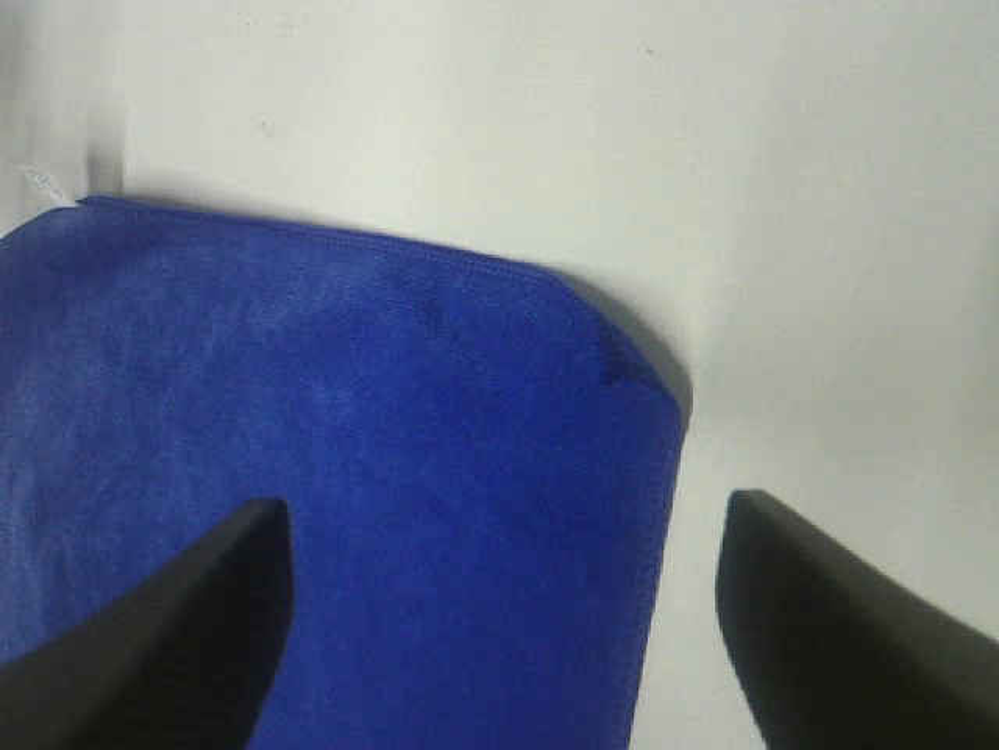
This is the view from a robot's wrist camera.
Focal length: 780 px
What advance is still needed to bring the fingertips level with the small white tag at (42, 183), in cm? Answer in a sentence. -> Moving straight along its axis, the tool tip reaches the level of the small white tag at (42, 183) after 25.0 centimeters.
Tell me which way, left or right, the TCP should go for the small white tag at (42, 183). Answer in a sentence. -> With respect to the fingers, the small white tag at (42, 183) is located on the left.
